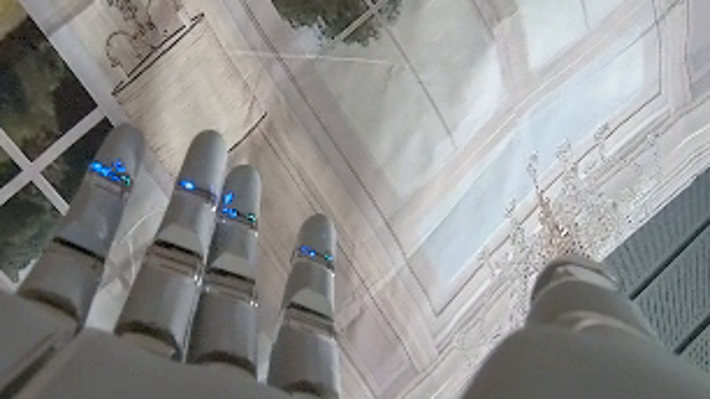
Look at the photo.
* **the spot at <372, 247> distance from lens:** 0.554 metres
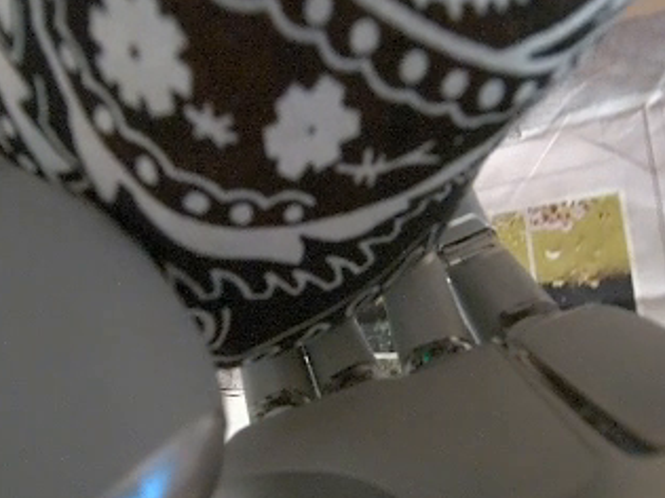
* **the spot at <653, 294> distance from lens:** 0.413 metres
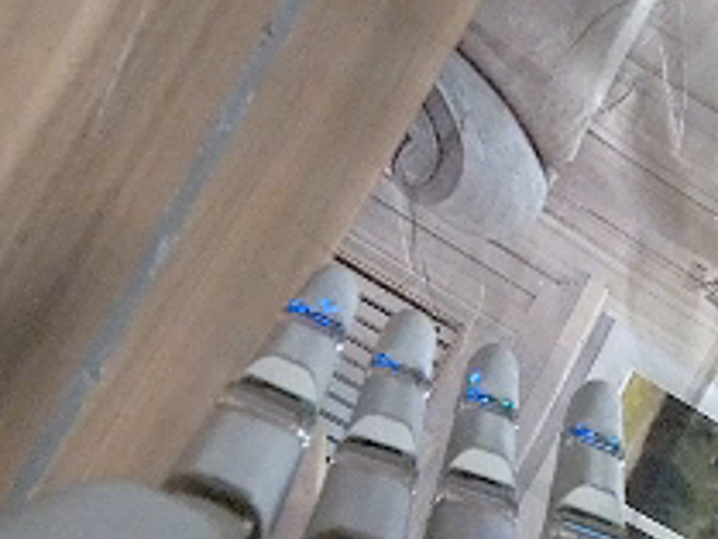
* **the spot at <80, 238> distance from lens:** 0.220 metres
